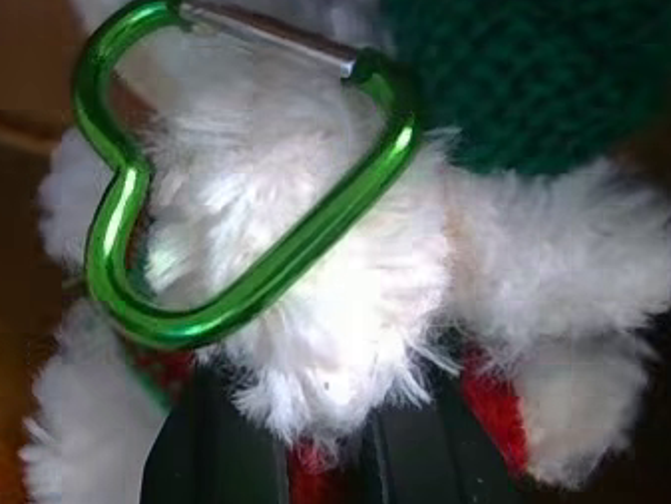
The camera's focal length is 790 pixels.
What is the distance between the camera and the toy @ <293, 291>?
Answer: around 8.1 cm
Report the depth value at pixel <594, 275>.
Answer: around 9.7 cm
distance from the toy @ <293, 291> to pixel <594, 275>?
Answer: around 3.8 cm
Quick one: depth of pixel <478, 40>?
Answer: around 9.2 cm
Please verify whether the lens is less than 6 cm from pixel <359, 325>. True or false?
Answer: false
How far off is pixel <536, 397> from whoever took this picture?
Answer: around 10.5 cm
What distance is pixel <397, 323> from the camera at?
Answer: around 8.4 cm
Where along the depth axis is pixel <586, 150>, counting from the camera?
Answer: around 9.8 cm
